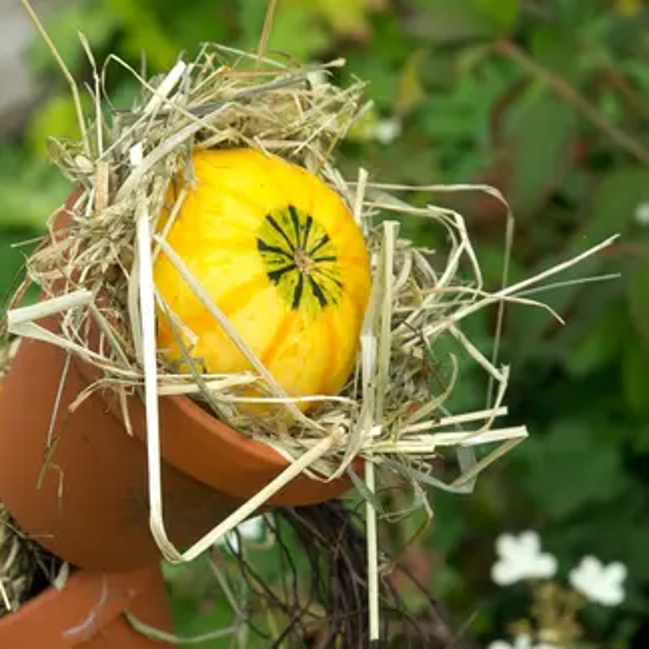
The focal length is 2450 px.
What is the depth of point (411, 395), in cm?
84.6
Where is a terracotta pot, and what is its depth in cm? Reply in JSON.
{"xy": [115, 463], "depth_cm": 83.3}
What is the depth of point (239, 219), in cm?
80.9
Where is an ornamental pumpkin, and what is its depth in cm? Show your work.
Location: (263, 275)
Opposite edges: (215, 151), (313, 407)
Span in the image = √((313 - 215)² + (407 - 151)²) = 274 px
Real span ≈ 9.1 cm
Distance from the camera = focal length × real span / span in the image = 2450 × 9.1 / 274 = 81.4 cm
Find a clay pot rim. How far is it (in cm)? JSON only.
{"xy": [7, 635], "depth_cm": 88.7}
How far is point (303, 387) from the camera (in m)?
0.811
